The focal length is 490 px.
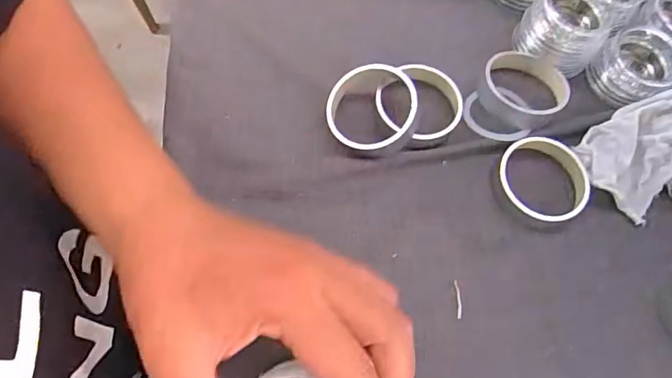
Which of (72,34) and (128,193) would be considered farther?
(72,34)

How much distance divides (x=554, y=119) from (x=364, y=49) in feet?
0.511

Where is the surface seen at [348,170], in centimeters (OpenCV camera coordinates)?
(0.9, -1.3, 35.3)

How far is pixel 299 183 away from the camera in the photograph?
1.133 ft

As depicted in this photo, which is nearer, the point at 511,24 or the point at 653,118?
the point at 653,118

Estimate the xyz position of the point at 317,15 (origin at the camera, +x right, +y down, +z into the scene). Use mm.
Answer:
(-15, -140, 395)

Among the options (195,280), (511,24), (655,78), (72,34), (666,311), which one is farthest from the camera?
(511,24)

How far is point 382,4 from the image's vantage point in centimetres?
41.0

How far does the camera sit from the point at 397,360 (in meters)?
0.214

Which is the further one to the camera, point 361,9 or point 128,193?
point 361,9

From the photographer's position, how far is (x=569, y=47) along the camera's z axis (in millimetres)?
371

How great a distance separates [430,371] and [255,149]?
19.0 centimetres

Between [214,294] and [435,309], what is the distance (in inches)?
6.68

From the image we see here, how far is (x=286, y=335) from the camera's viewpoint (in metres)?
0.201

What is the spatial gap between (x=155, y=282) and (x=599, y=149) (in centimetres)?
31.5

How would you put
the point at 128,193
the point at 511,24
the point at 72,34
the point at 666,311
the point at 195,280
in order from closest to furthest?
1. the point at 195,280
2. the point at 128,193
3. the point at 72,34
4. the point at 666,311
5. the point at 511,24

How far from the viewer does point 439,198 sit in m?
0.353

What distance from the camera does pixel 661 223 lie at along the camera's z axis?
351 mm

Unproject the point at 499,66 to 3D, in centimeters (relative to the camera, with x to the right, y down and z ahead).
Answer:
(13.1, -9.8, 39.2)

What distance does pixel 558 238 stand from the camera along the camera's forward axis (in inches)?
13.72

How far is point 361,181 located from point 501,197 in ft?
0.338

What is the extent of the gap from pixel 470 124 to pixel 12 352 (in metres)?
0.308

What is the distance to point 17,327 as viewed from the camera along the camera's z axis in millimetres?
200
